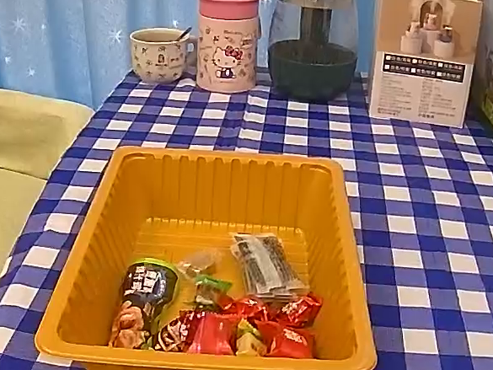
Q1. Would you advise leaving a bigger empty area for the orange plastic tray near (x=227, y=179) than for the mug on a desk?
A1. Yes

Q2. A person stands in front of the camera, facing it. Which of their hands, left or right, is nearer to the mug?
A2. Right

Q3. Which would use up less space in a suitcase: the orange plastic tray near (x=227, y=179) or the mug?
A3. The mug

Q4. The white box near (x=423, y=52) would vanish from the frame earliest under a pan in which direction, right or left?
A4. Left

